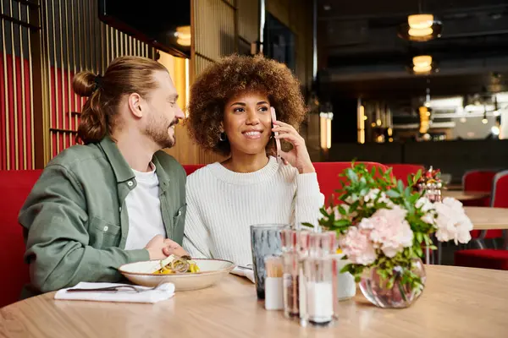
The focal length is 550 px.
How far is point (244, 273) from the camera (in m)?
1.40
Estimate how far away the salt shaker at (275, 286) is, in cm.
106.3
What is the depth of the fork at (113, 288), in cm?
118.8
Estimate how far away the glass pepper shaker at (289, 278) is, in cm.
99.0
